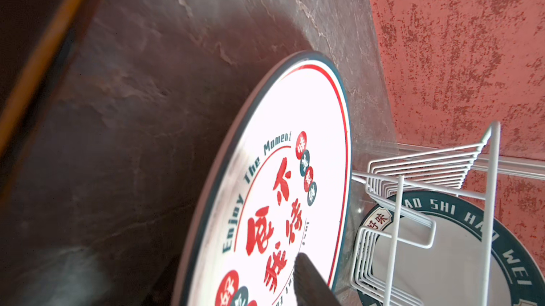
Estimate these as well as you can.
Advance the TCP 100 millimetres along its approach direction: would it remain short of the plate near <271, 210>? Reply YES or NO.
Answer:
NO
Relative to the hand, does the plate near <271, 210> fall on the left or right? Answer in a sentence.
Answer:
The answer is right.
